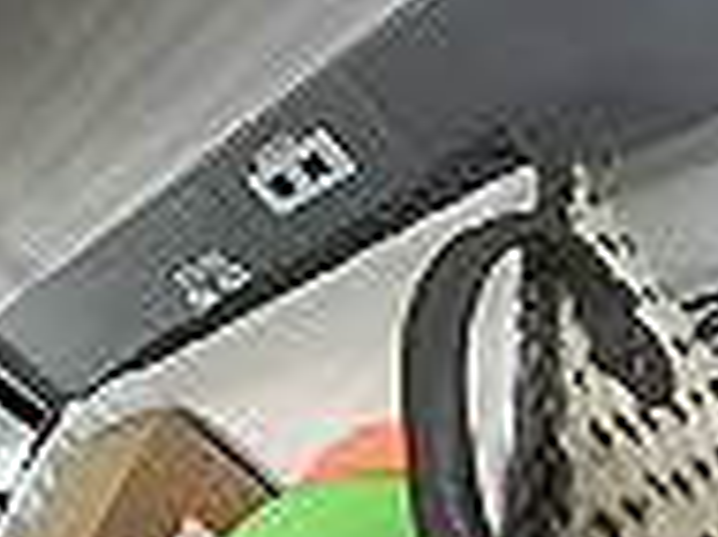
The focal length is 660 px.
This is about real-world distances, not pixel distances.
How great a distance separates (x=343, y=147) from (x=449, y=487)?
274 mm

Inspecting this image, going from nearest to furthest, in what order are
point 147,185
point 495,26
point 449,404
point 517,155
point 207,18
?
1. point 449,404
2. point 517,155
3. point 495,26
4. point 207,18
5. point 147,185

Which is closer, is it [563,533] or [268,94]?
[563,533]

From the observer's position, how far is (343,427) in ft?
1.122

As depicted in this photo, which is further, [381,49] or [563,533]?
[381,49]

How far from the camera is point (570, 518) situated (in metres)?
0.152

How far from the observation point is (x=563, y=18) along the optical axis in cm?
30.6

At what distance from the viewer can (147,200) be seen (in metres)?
0.502

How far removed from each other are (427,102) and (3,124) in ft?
1.153

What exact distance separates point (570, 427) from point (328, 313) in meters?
0.154

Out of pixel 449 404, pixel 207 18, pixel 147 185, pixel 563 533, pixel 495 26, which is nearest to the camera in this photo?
pixel 449 404

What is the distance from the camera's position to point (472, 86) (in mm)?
331

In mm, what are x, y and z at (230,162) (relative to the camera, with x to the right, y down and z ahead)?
(-78, -64, 395)

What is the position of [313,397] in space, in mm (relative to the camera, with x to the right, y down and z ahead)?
(-24, 67, 341)

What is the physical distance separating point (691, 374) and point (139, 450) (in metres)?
0.269

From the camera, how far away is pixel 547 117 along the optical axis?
335 mm

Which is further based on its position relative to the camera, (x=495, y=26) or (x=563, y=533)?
(x=495, y=26)

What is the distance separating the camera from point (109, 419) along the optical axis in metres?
0.421

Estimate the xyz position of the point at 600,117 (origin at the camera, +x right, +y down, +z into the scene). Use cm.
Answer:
(11.3, -7.2, 33.2)

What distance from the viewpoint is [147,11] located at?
398 mm

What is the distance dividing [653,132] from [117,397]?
13.26 inches

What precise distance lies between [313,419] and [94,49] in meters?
0.284

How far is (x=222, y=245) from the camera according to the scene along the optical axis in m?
0.447
